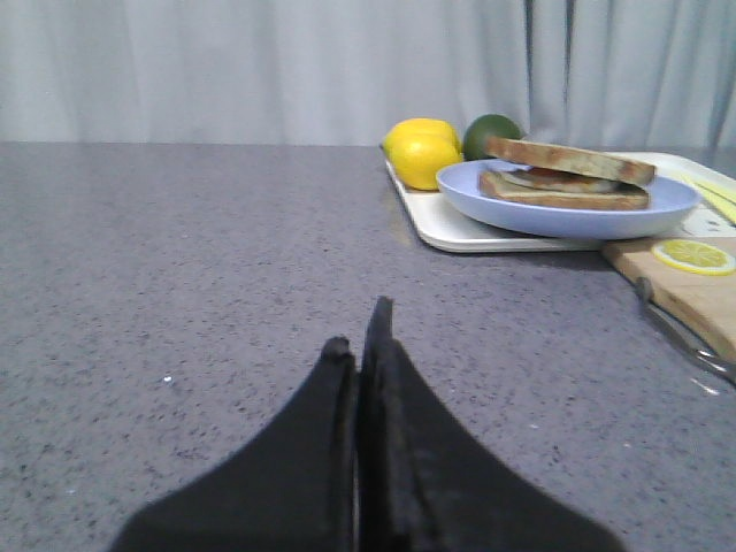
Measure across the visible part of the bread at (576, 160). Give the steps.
Real size ≈ 14.5 cm
Endpoints: (487, 144), (653, 175)
Size in the image = sqrt((653 - 487)^2 + (175 - 144)^2) = 169 px
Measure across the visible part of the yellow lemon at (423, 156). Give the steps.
Real size ≈ 6.1 cm
Endpoints: (402, 182), (440, 137)
Size in the image = sqrt((440 - 402)^2 + (182 - 137)^2) = 59 px
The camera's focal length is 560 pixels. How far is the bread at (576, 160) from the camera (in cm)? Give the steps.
Distance from the camera = focal length * real size / size in the image = 560 * 14.5 / 169 = 48.0 cm
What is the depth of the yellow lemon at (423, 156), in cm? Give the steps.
Distance from the camera = focal length * real size / size in the image = 560 * 6.1 / 59 = 57.9 cm
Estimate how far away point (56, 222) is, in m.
0.509
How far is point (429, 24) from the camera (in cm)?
72.5
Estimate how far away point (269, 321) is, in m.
0.366
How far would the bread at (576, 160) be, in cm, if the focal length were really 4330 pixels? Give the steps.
Distance from the camera = focal length * real size / size in the image = 4330 * 14.5 / 169 = 371.5 cm
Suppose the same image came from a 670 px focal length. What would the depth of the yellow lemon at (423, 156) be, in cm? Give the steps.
Distance from the camera = focal length * real size / size in the image = 670 * 6.1 / 59 = 69.3 cm
